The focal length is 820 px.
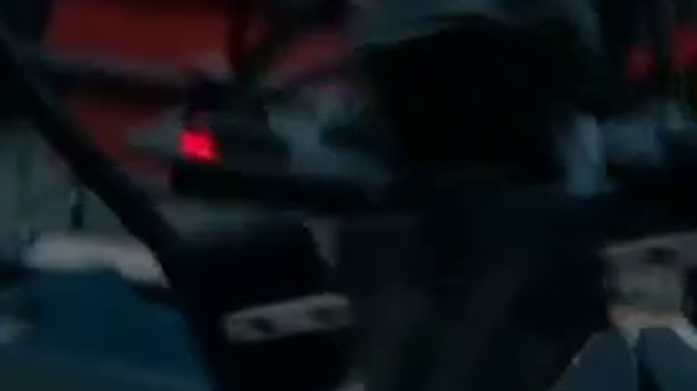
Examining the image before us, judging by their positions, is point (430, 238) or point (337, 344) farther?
point (337, 344)

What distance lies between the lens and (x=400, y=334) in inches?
7.95

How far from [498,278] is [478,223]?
0.81 inches

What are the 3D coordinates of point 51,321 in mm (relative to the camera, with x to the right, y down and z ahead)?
(-187, 83, 587)

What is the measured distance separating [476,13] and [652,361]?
0.489 feet

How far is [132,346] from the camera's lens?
62.2 centimetres

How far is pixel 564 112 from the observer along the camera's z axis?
0.743 feet

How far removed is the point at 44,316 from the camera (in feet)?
1.912

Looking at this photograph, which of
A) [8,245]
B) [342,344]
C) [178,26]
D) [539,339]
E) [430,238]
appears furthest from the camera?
[178,26]

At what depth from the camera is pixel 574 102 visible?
8.88 inches

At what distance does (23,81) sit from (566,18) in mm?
512

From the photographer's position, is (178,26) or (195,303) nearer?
(195,303)

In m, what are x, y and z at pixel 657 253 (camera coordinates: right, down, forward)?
(0.083, 0.016, 0.211)

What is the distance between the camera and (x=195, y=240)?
0.862 feet

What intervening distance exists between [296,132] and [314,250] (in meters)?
0.893

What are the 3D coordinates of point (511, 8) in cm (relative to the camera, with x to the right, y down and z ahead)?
(4.4, -5.1, 22.0)

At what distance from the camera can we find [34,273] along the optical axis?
29.41 inches

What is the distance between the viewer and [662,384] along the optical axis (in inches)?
3.14

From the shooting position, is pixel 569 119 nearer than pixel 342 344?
Yes

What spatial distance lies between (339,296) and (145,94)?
8.495 feet

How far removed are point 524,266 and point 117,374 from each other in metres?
0.337

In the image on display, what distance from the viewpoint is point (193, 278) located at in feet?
0.849

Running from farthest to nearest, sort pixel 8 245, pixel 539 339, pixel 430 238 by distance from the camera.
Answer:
pixel 8 245 > pixel 430 238 > pixel 539 339
